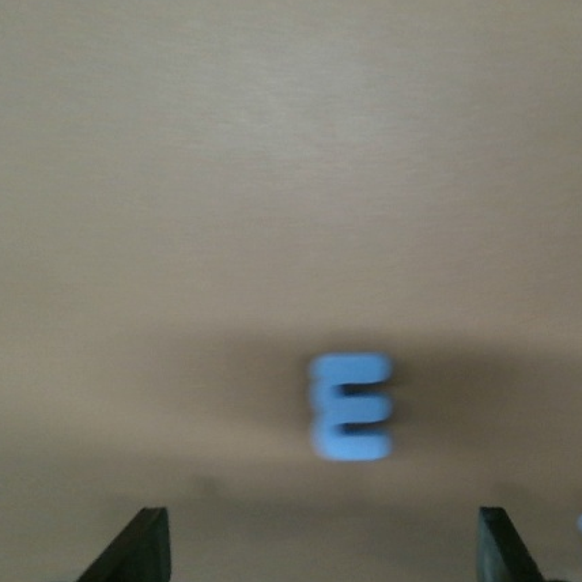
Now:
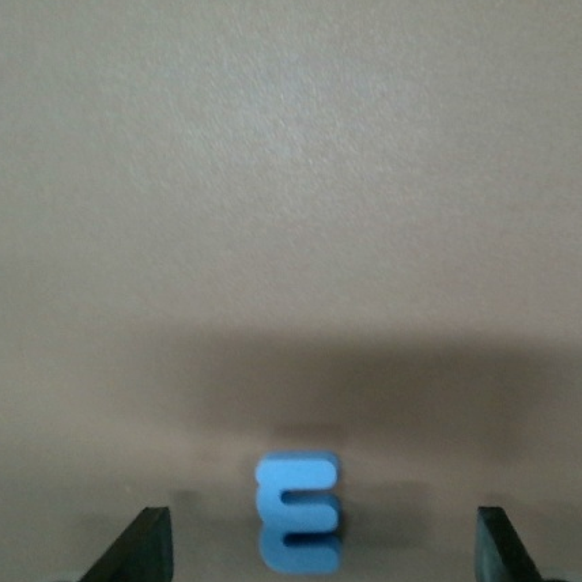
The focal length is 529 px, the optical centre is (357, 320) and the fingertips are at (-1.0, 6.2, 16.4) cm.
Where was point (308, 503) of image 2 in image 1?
[362, 397]
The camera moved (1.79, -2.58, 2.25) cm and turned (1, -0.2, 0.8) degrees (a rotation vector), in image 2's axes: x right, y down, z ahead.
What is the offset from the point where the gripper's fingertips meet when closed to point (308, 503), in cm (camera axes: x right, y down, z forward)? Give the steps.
Match in image 1: (362, 397)
Lens distortion: small
Without the rotation = (362, 397) rotated by (-1, 0.2, -0.8) degrees = (365, 406)
Shift in y = 406 − 503 = -97 px
Pixels from centre = 406 − 320 = 86 px
Depth = (focal length × move down − pixels from centre × move ahead) ÷ shift = (529 × (-2.58) − 86 × 2.25) ÷ (-97) = (-1364.82 − 193.5) ÷ (-97) = -1558.32 ÷ (-97) = 16.1 cm
Right of the camera = (x − centre x) × depth ÷ focal length = (308 − 357) × 16.1 ÷ 529 = -1.5 cm
Down from the camera = (y − centre y) × depth ÷ focal length = (503 − 320) × 16.1 ÷ 529 = 5.6 cm
From the fingertips = (right, down, depth) − fingertips = (-1.5, 5.6, 16.1) − (-1.0, 6.2, 16.4) = (-0.5, -0.6, -0.3) cm
Would the fingertips close on that exact spot? yes
